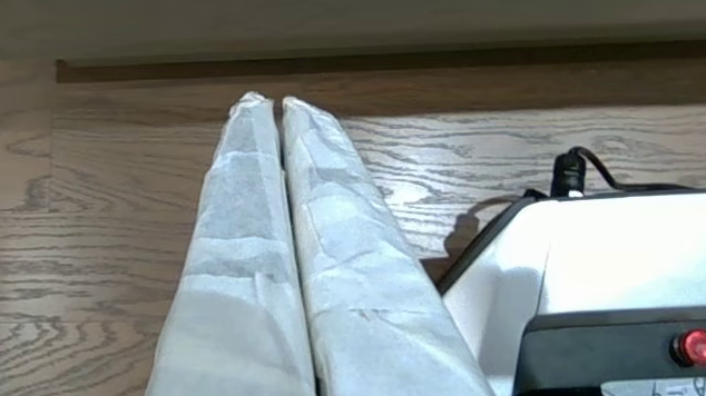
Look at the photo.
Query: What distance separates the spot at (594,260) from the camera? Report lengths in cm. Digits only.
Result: 63.0
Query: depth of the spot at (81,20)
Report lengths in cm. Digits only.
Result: 66.5
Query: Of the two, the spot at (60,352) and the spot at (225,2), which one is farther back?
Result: spot at (60,352)
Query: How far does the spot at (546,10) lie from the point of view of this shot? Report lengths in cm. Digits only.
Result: 77.7
